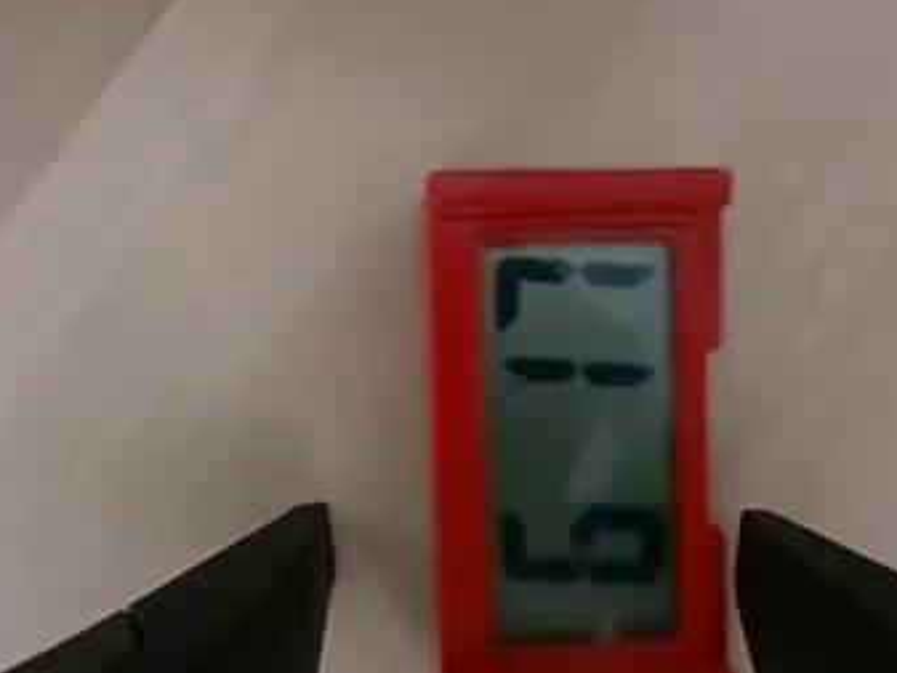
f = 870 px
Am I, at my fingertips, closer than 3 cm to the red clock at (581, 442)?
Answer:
Yes.
